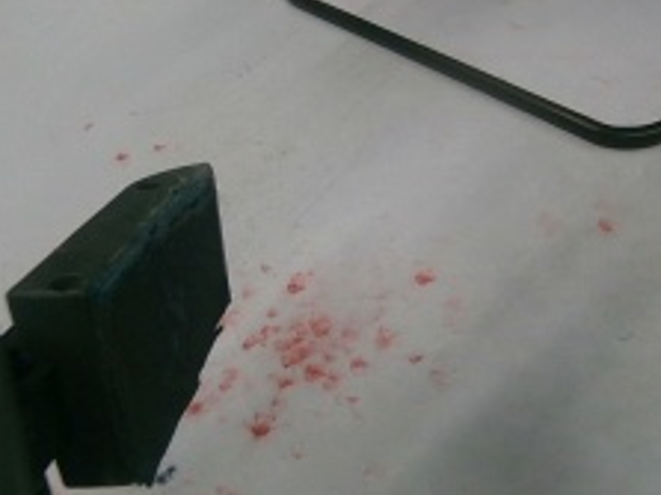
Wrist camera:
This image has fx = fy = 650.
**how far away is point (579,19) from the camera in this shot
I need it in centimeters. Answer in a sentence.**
Point (579,19) has a depth from the camera of 18.7 centimeters.

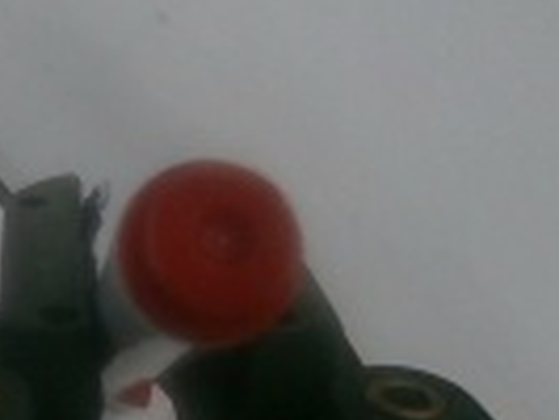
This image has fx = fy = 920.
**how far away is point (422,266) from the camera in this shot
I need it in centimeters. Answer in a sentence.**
Point (422,266) has a depth from the camera of 20.5 centimeters.

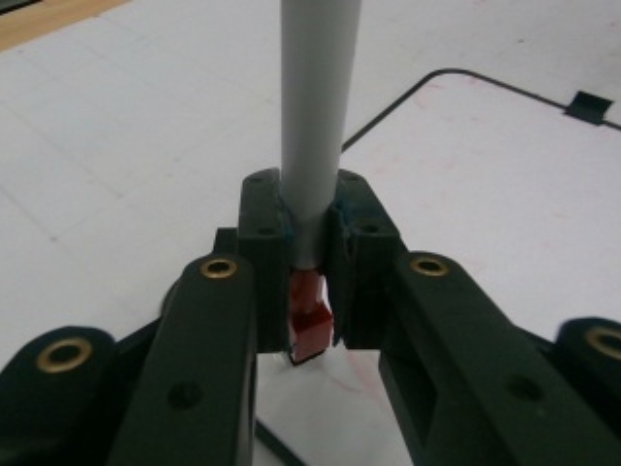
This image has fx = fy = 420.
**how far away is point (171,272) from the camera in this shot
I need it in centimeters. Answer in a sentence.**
Point (171,272) has a depth from the camera of 14.6 centimeters.

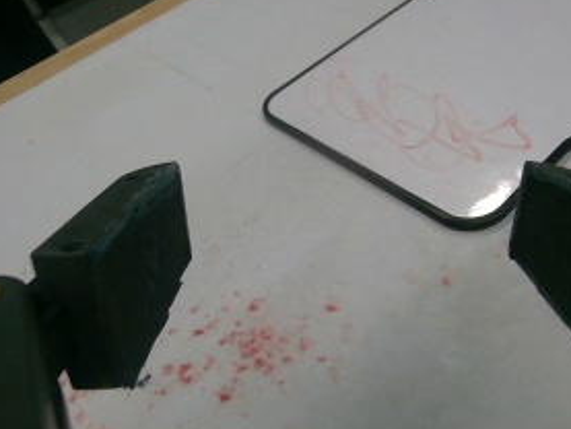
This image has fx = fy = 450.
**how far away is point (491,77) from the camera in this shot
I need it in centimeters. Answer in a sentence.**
Point (491,77) has a depth from the camera of 23.2 centimeters.

